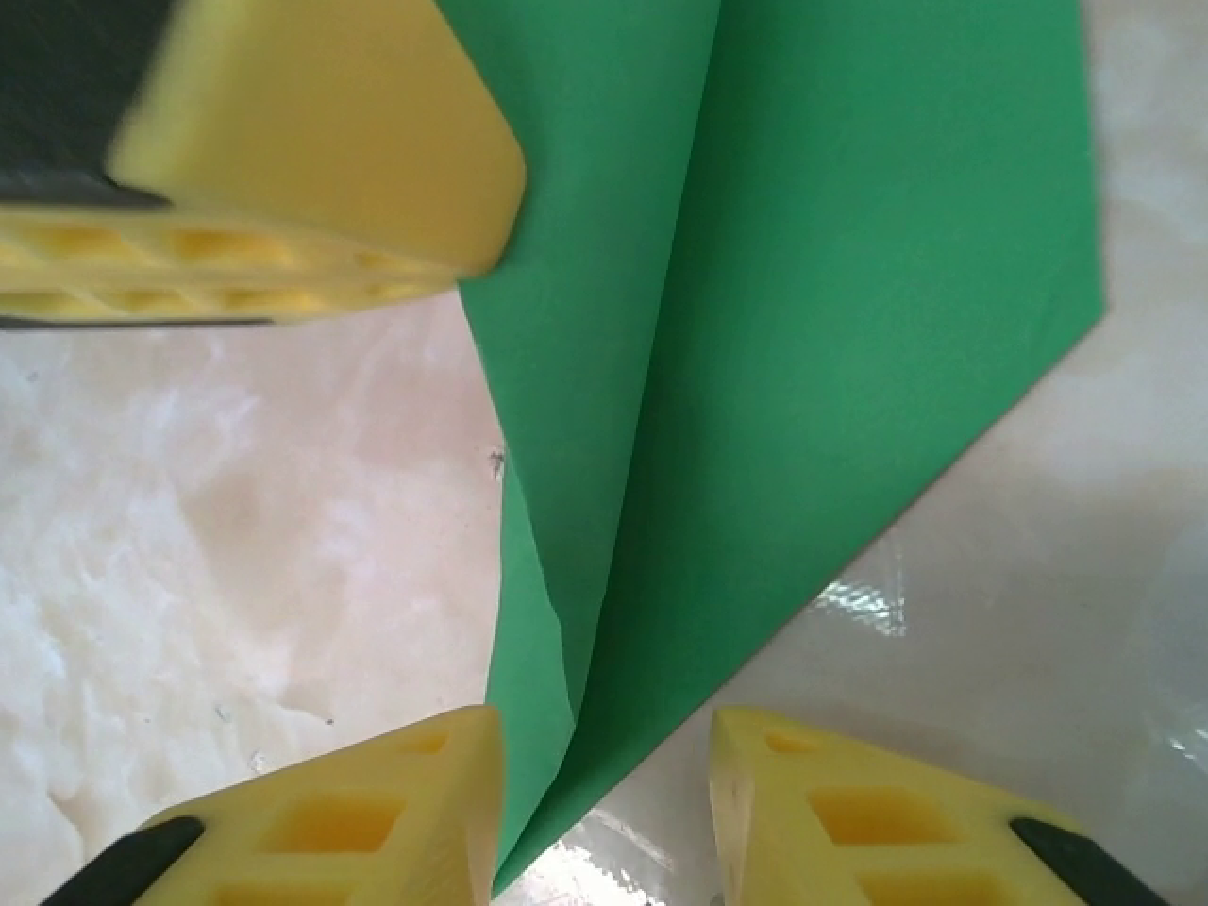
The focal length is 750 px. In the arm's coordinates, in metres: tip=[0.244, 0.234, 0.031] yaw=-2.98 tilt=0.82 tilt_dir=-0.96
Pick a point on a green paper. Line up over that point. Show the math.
Green paper: pixel (882, 272)
Going straight down, the gripper lands at: (678, 726)
Offset right in the picture ≈ 0.037 m
Offset up in the picture ≈ 0.068 m
Picture right, in the arm's axes = (cos(yaw), sin(yaw)) = (cos(-2.98), sin(-2.98)) = (-0.987, -0.161)
Picture up, in the arm's axes = (-sin(yaw), cos(yaw)) = (0.161, -0.987)
Move = offset right · picture right + offset up · picture up = 0.037 · (-0.987, -0.161) + 0.068 · (0.161, -0.987) = (-0.026, -0.073) m
Target = tip + move = (0.244, 0.234) + (-0.026, -0.073) = (0.218, 0.161) m
Length of the move = √((-0.026)² + (-0.073)²) = 0.077 m
Lined up already (within 0.02 m)? 0.077 ≥ 0.02, so no
